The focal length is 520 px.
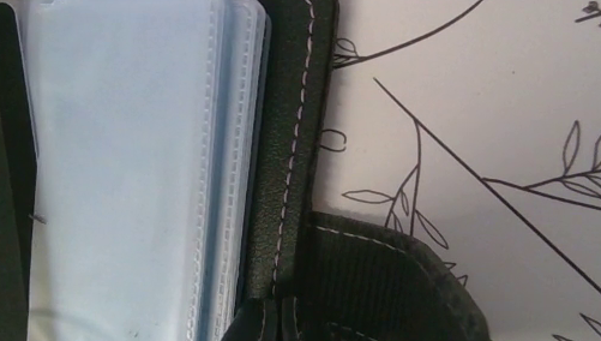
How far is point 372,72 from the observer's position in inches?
3.51

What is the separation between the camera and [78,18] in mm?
102

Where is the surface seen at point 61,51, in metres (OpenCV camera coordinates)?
(-0.051, -0.025, 0.106)

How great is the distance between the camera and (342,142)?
0.093 meters

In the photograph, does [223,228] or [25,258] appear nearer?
[223,228]

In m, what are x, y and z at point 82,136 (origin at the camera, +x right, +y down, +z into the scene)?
(-0.046, -0.007, 0.106)

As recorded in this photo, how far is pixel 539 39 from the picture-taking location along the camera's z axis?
77mm

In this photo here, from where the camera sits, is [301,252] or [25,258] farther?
[25,258]

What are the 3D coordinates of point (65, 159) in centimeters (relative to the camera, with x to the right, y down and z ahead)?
(-5.1, -0.2, 11.0)

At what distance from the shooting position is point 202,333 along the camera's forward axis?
9.9 centimetres

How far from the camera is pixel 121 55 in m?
0.097

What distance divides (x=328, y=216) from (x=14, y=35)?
82 millimetres

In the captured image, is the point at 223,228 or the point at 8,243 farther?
the point at 8,243

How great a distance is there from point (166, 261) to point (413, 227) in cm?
4.6

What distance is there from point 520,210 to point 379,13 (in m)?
0.039

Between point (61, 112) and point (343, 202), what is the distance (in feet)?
0.210

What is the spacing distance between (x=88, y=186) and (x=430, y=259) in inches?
2.76

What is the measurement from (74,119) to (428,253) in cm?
7.6

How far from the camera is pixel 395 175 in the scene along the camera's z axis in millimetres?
89

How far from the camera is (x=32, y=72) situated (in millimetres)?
112

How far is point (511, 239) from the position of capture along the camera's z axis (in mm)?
81
